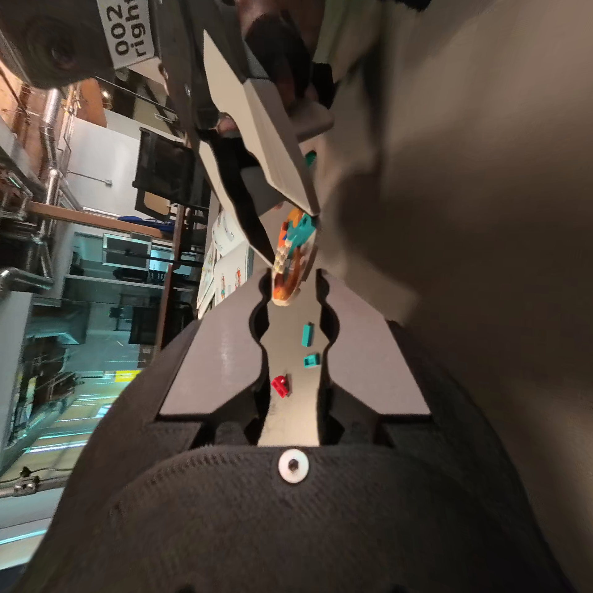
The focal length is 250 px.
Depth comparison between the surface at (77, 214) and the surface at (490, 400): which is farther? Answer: It would be the surface at (77, 214).
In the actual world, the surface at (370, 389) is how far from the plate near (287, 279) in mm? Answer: Around 76 mm, point to point.
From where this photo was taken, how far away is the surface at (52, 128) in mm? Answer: 4416 mm from the camera.
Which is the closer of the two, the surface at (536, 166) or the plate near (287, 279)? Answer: That's the surface at (536, 166).
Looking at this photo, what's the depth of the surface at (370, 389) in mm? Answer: 69 mm, roughly.
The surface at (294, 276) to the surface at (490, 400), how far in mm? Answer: Somewhere around 91 mm.
